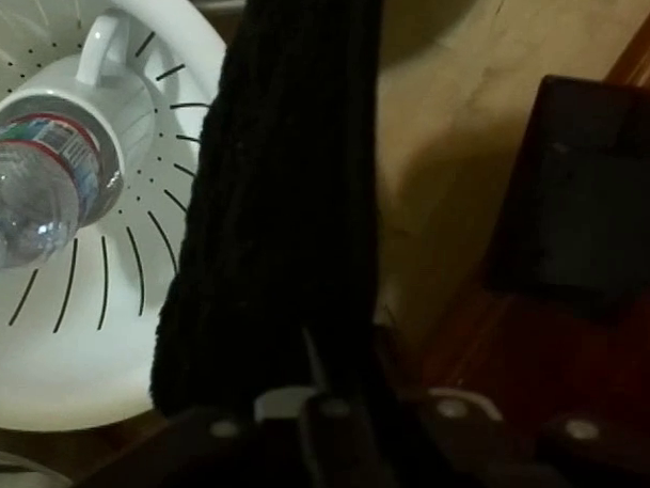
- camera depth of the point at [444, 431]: 12.4 cm
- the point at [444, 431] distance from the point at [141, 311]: 37.8 cm
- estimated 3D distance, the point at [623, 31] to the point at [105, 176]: 32.1 cm
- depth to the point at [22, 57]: 48.0 cm
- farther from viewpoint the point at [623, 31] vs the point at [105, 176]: the point at [623, 31]
